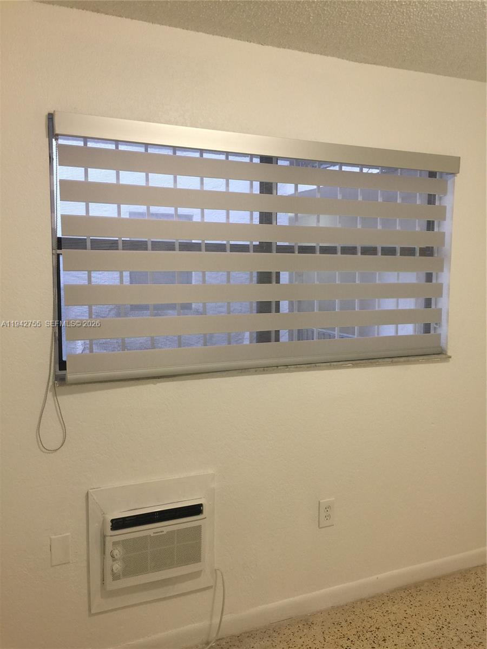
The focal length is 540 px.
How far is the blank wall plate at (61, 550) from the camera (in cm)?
201.6
